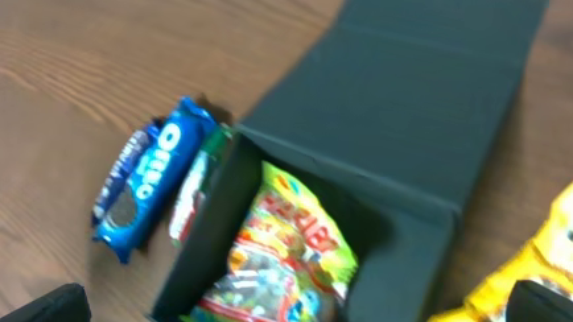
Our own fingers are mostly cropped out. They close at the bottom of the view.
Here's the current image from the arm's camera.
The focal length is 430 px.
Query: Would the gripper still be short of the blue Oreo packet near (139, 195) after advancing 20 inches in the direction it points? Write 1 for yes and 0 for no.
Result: 0
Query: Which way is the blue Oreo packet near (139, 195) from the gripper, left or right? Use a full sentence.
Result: Relative to my fingers, the blue Oreo packet near (139, 195) is on my left.
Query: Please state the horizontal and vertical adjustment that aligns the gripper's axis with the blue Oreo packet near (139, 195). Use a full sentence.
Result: To line the gripper up with the blue Oreo packet near (139, 195) in its own frame, it should move 6.5 inches left and 6.0 inches down.
